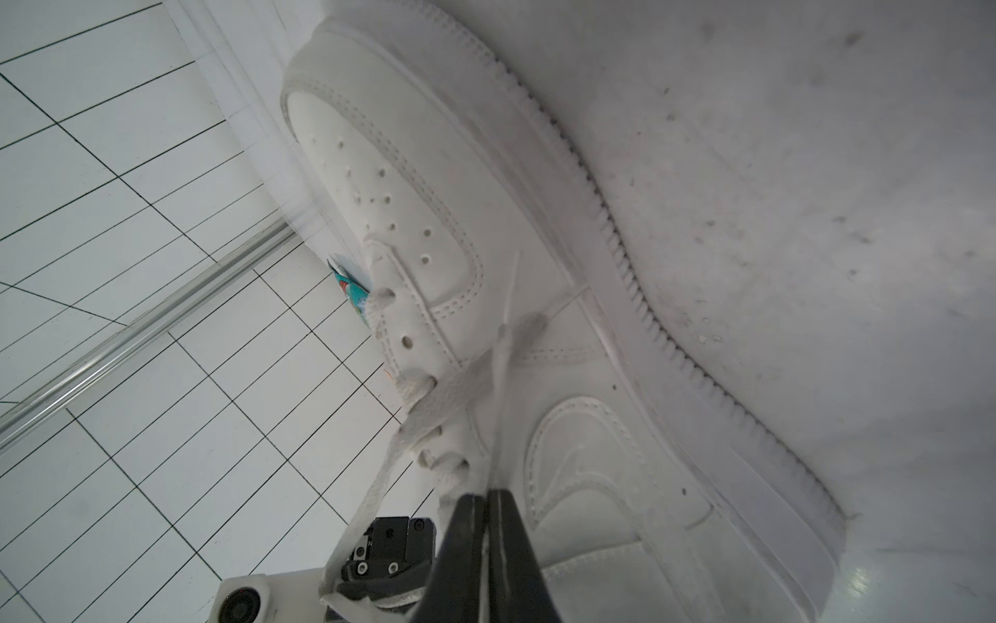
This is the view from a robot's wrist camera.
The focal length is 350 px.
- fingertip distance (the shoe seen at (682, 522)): 2.4 inches
